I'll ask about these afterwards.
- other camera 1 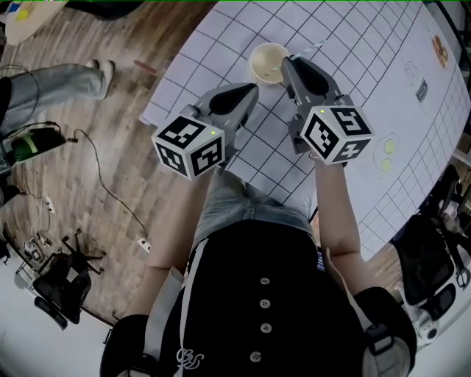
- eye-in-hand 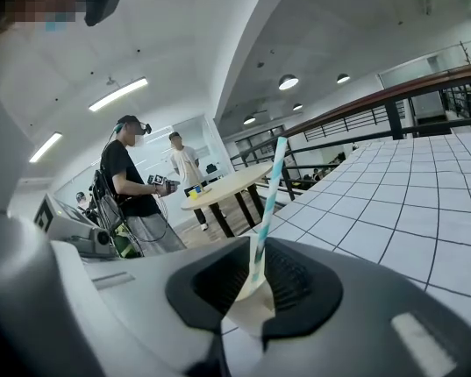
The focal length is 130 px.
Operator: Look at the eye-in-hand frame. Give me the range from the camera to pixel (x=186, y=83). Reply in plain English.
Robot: Depth: 2.49 m.
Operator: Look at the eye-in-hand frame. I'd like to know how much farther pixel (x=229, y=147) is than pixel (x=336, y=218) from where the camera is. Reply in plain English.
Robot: Roughly 5.39 m.
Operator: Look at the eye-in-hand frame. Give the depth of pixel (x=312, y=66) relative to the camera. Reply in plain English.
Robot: 2.89 m or so.
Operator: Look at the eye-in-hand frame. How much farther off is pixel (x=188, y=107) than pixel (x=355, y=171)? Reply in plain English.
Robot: Approximately 2.36 m.
